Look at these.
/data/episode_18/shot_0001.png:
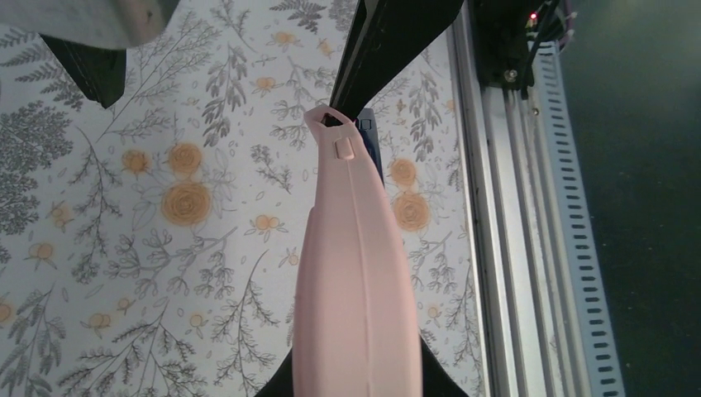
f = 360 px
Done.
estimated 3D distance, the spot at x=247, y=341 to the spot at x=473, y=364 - 20cm.
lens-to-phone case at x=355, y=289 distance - 6cm.
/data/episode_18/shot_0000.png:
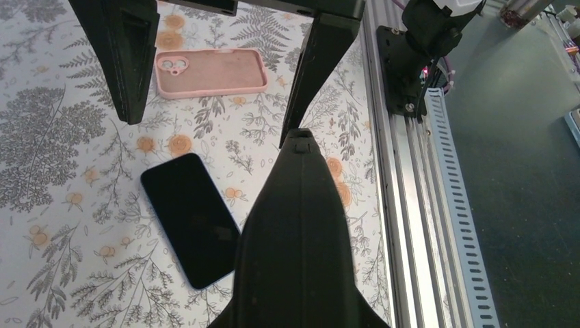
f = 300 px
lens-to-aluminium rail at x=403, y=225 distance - 40cm.
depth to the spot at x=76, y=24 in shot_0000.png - 40cm.
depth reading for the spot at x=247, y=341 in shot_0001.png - 29cm.
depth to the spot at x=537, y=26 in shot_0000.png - 74cm.
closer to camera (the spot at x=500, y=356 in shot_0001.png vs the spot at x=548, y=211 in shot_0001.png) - The spot at x=500, y=356 in shot_0001.png.
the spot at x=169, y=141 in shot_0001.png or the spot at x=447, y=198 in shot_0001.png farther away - The spot at x=447, y=198 in shot_0001.png.
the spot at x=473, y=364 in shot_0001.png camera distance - 33cm.
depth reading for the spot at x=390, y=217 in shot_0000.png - 40cm.
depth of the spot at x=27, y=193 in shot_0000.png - 30cm.
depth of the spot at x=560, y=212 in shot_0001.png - 39cm.
